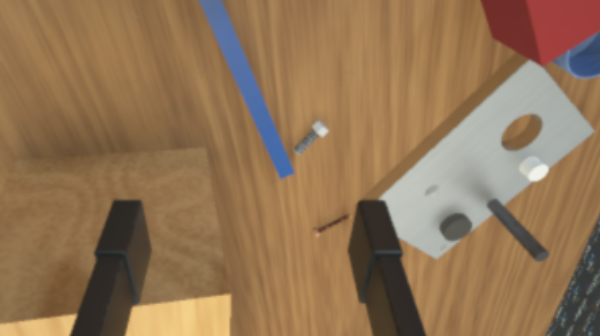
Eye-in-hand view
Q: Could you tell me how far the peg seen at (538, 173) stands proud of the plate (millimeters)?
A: 11
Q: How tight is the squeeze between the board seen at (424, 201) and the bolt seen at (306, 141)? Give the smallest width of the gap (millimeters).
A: 69
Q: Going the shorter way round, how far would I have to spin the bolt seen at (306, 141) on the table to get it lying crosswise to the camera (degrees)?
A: 45
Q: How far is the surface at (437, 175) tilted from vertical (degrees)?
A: 89
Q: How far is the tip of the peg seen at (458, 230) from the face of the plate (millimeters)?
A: 7
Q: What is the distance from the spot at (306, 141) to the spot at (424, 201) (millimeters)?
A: 111
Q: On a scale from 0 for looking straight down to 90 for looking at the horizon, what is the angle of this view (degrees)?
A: 40
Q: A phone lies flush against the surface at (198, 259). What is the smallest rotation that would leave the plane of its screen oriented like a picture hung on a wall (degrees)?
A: 0
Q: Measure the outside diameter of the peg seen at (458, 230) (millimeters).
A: 24
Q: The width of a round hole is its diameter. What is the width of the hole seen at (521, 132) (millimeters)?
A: 31
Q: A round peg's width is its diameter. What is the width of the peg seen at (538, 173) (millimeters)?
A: 15
